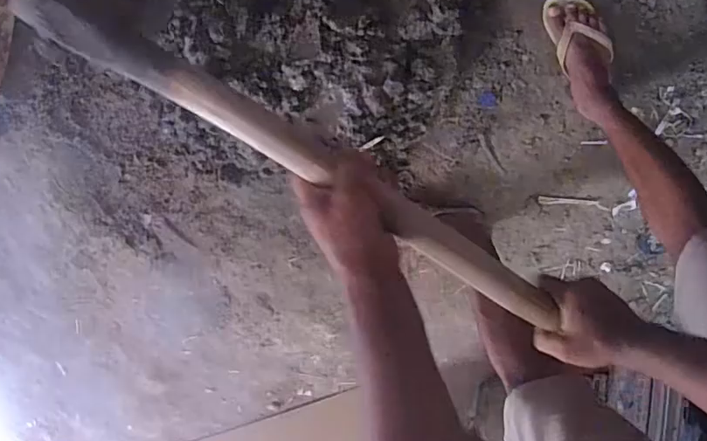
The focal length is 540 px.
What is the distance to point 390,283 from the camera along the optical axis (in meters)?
0.443

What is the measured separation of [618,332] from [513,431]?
1.128 ft

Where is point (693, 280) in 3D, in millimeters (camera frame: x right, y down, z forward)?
(435, 79, 589)

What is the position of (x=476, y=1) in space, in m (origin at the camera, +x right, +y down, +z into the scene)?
(0.208, -0.385, 0.870)

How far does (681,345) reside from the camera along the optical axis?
1.343 ft

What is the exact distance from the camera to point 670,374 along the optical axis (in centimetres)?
40.7

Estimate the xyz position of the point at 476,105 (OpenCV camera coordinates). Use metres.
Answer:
(0.230, -0.219, 0.985)

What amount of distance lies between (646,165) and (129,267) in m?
1.100

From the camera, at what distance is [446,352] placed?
1310 millimetres

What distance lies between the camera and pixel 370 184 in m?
0.458

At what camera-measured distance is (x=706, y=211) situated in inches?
26.00

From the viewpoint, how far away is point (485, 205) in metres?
1.090

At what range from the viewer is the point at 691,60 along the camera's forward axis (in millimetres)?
889

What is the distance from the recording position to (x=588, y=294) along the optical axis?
479mm
